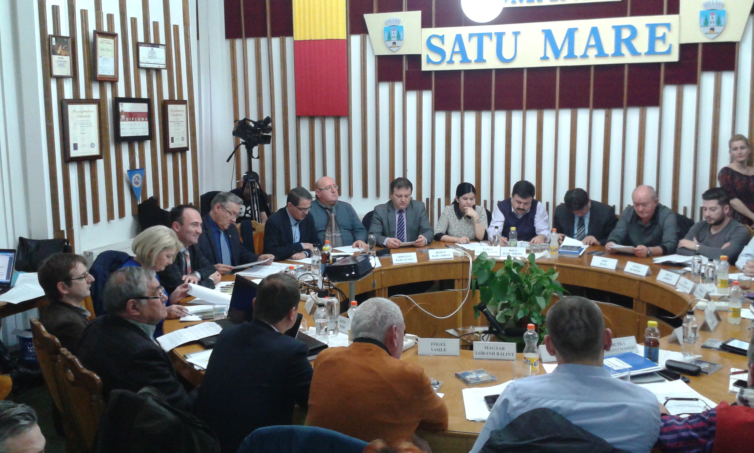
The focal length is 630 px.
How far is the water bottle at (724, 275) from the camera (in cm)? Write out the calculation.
Edge pixels: (723, 255), (723, 294)
Real span ~ 25.2 cm
Apparent span = 294 - 255 = 39 px
Depth = focal length * real span / apparent span = 630 * 25.2 / 39 = 407.1 cm
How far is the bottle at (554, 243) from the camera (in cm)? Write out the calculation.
Edge pixels: (554, 228), (554, 258)
Real span ~ 26.1 cm
Apparent span = 258 - 228 = 30 px
Depth = focal length * real span / apparent span = 630 * 26.1 / 30 = 548.1 cm
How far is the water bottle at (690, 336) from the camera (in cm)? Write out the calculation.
Edge pixels: (692, 310), (687, 357)
Real span ~ 22.7 cm
Apparent span = sqrt((692 - 687)**2 + (357 - 310)**2) = 47 px
Depth = focal length * real span / apparent span = 630 * 22.7 / 47 = 304.3 cm
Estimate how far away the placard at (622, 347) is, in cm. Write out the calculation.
Edge pixels: (605, 351), (638, 349)
Real span ~ 16.2 cm
Apparent span = sqrt((638 - 605)**2 + (351 - 349)**2) = 33 px
Depth = focal length * real span / apparent span = 630 * 16.2 / 33 = 309.3 cm
